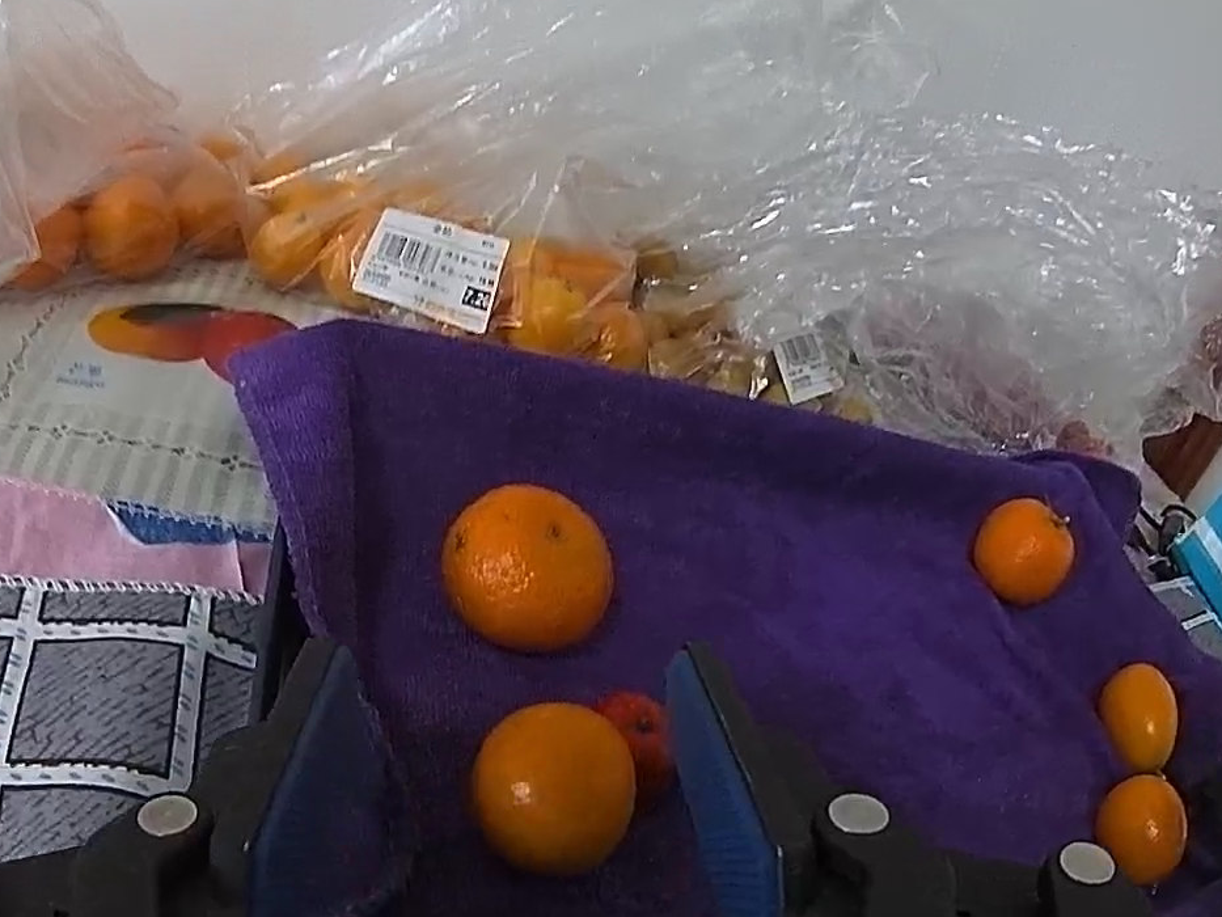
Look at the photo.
For my lab report, what is the width of the large round orange at x=528, y=565? A rough figure will do.
Approximately 4 cm.
depth from camera for the small red fruit at x=638, y=719
A rough figure will do.
Approximately 16 cm.
How far away does the large round orange at x=528, y=565 sit from the point where this was shot? A rough figure will do.
Approximately 18 cm.
